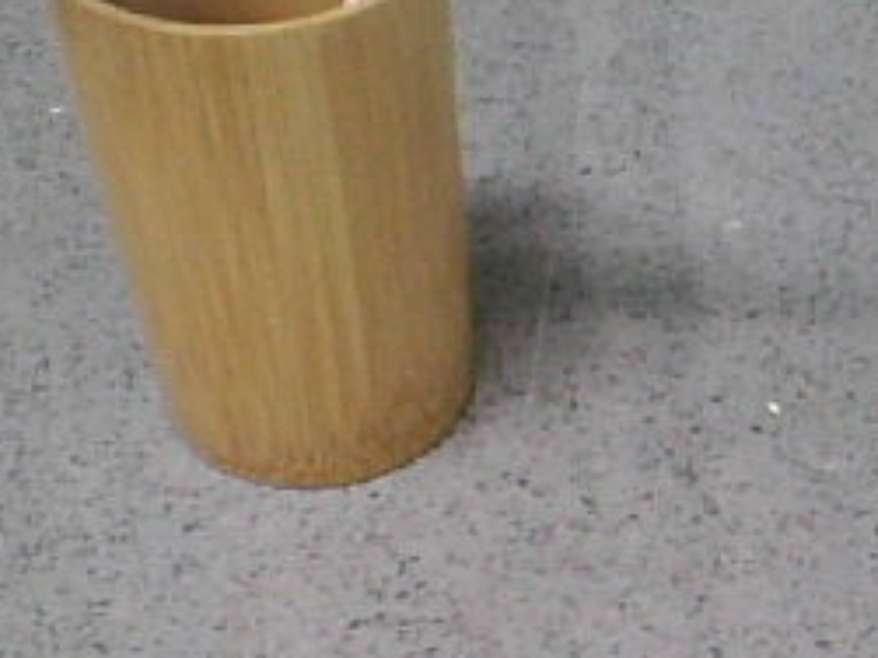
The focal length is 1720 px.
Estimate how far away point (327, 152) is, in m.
0.344
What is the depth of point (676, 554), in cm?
40.9
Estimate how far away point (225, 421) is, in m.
0.403
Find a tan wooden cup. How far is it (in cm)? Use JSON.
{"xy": [271, 124], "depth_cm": 33.6}
